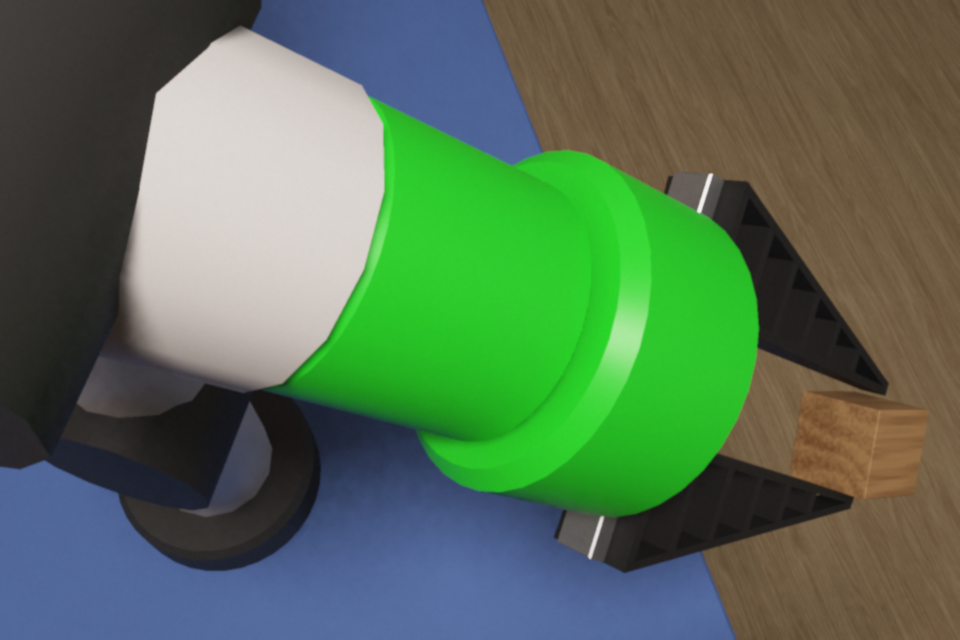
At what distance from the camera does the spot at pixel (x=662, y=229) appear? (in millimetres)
From the lens, the spot at pixel (x=662, y=229) is about 229 mm away.
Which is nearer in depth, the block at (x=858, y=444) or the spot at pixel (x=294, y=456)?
For the block at (x=858, y=444) versus the spot at pixel (x=294, y=456), closer to the camera is the block at (x=858, y=444).
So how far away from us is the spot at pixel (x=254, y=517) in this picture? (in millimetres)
The z-distance from the camera to the spot at pixel (x=254, y=517) is 580 mm.
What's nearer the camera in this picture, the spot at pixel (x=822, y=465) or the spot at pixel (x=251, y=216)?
Of the two, the spot at pixel (x=822, y=465) and the spot at pixel (x=251, y=216), the one nearest the camera is the spot at pixel (x=251, y=216).
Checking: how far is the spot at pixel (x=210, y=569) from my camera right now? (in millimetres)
The spot at pixel (x=210, y=569) lies at roughly 594 mm from the camera.
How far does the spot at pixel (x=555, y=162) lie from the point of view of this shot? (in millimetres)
The depth of the spot at pixel (x=555, y=162) is 246 mm.
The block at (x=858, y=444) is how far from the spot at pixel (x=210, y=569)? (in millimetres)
The segment joining the spot at pixel (x=210, y=569) and the block at (x=858, y=444) has a length of 392 mm.
